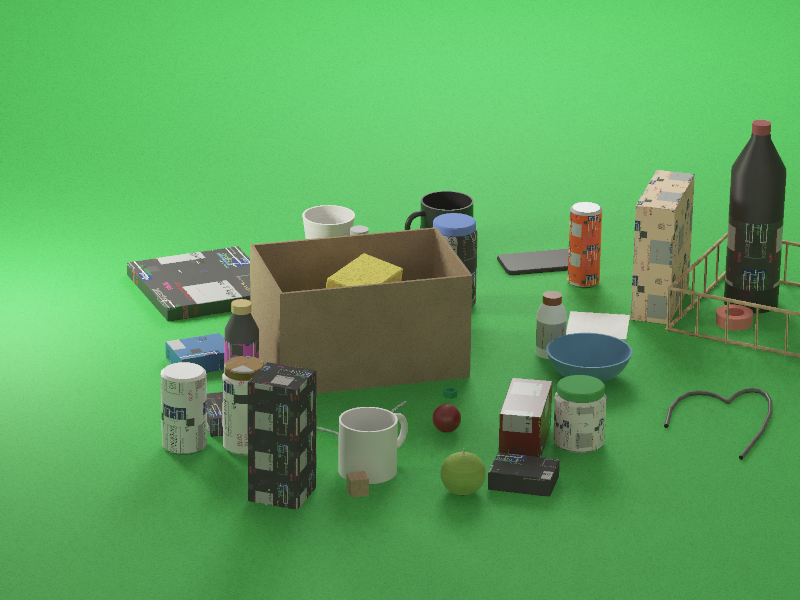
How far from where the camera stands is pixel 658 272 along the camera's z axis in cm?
517.7

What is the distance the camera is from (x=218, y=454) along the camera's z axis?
4.76 m

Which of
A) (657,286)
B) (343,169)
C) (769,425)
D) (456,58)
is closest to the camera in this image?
(769,425)

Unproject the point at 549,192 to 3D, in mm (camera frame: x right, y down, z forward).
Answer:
(263, -189, 5729)

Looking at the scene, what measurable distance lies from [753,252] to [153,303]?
3.169ft

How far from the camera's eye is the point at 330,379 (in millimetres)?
4951

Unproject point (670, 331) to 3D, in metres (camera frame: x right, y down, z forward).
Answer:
(0.430, 0.050, 5.183)

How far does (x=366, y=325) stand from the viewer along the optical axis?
4931mm

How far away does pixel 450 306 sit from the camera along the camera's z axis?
195.15 inches

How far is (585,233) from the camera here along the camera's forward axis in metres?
5.30

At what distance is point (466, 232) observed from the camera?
5190mm

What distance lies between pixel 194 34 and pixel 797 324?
1744 millimetres

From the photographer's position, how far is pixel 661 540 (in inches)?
178.21

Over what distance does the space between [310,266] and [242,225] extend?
507 mm

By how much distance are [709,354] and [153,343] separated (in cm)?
87.1

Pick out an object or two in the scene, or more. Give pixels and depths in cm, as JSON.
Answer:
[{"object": "box", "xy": [281, 435], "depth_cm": 455.9}]

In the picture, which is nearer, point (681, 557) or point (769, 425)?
point (681, 557)
